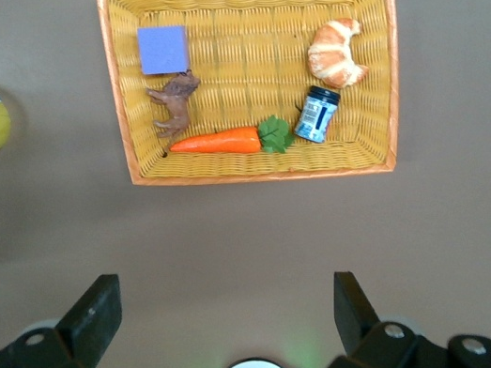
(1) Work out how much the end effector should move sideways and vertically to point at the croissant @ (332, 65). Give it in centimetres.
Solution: 12.7 right, 13.2 up
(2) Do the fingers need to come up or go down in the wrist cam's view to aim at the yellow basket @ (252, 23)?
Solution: up
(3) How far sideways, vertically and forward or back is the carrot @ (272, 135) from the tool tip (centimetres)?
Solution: 4.4 right, 3.1 up, 38.5 forward
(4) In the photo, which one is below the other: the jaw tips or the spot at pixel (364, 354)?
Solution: The spot at pixel (364, 354).
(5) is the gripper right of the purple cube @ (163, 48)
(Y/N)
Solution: Y.
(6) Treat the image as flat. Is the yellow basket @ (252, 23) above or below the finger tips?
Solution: Above.
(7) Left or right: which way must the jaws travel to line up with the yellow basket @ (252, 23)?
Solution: right
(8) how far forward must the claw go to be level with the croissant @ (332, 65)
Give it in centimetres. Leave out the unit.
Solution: 36.3
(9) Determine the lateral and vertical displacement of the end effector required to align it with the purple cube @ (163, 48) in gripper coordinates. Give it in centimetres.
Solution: 10.5 left, 15.2 up
